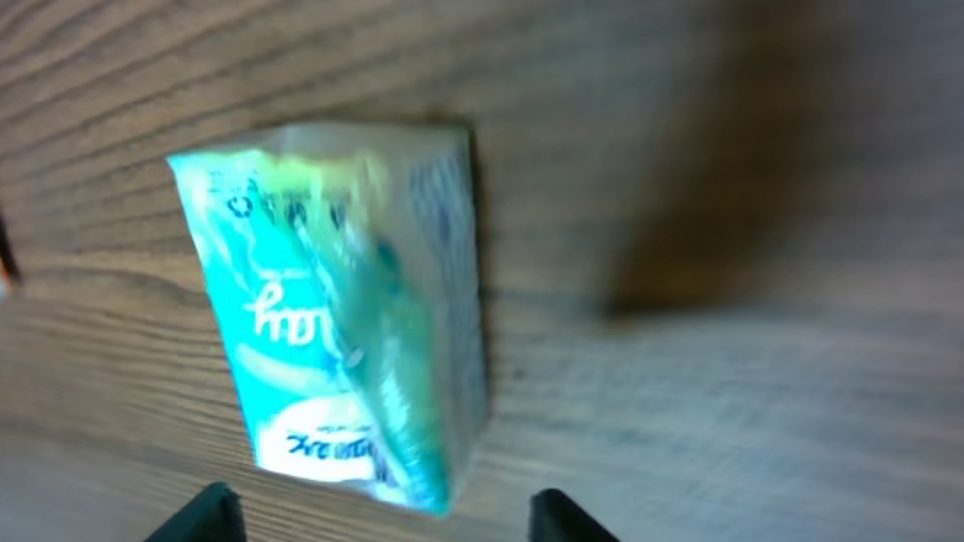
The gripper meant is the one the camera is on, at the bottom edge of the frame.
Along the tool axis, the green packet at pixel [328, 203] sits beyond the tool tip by 1.3 cm.
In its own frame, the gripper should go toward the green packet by 1.1 cm to the left and 4.9 cm up.
